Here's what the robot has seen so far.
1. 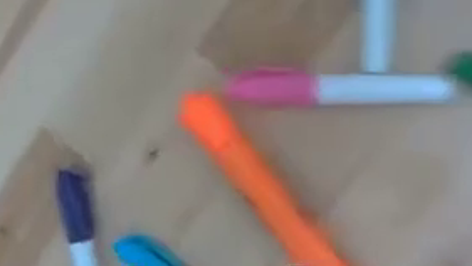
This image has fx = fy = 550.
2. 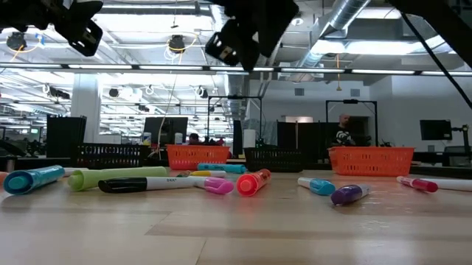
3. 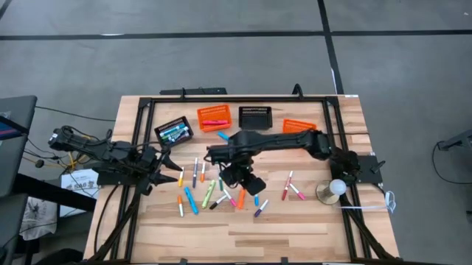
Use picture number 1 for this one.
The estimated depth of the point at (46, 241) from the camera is 26.6 centimetres.
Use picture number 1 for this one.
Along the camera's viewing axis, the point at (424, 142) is 23.3 centimetres out.
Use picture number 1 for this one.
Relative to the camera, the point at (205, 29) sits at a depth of 25.2 centimetres.
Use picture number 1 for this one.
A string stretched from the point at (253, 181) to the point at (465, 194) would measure 8.5 centimetres.
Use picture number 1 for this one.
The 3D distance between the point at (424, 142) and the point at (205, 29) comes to 10.5 centimetres.
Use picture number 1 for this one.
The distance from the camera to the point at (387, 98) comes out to 23.1 centimetres.
